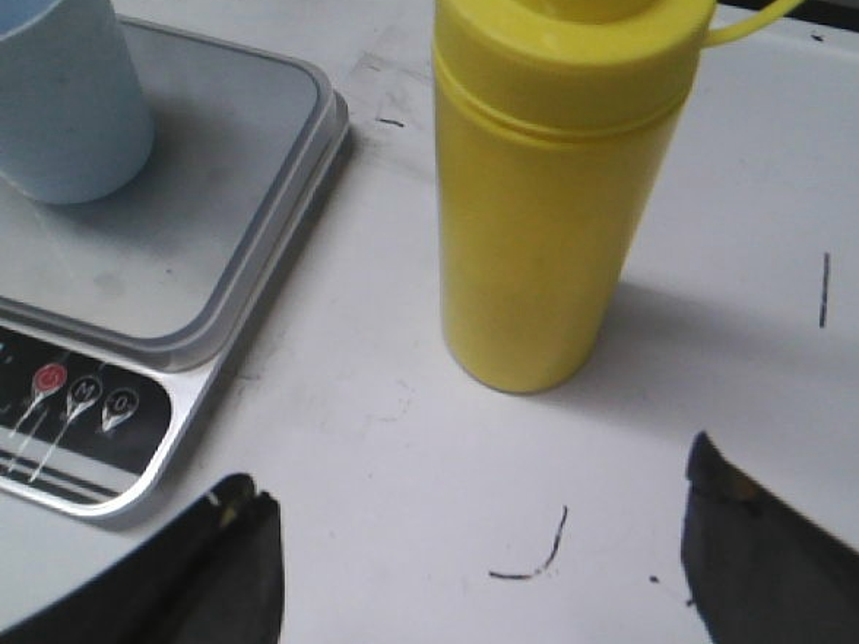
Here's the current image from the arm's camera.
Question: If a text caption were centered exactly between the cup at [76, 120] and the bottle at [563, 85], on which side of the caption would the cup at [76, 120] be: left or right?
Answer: Left

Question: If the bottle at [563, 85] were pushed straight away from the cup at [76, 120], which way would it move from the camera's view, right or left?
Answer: Right

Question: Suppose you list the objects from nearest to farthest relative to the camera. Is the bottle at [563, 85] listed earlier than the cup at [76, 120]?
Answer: Yes

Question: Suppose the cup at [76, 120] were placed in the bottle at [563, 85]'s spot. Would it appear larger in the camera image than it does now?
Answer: Yes

